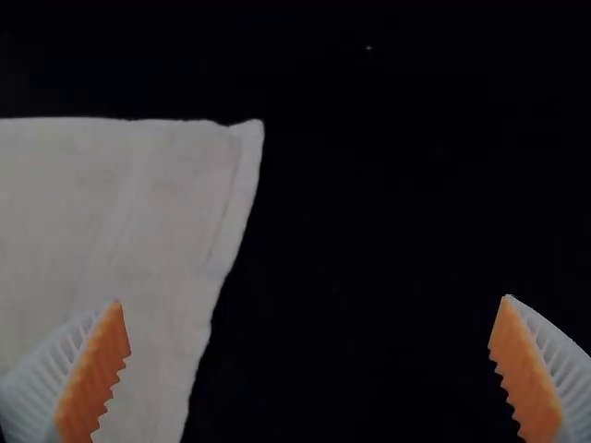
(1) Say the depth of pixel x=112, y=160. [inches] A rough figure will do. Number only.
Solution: 12
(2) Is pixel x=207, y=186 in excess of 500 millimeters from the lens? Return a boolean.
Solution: False
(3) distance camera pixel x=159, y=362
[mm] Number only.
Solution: 233
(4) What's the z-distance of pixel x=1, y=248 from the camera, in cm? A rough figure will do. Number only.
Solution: 28
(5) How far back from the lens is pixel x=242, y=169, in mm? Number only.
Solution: 281
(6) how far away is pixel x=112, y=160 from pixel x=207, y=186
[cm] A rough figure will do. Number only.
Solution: 7
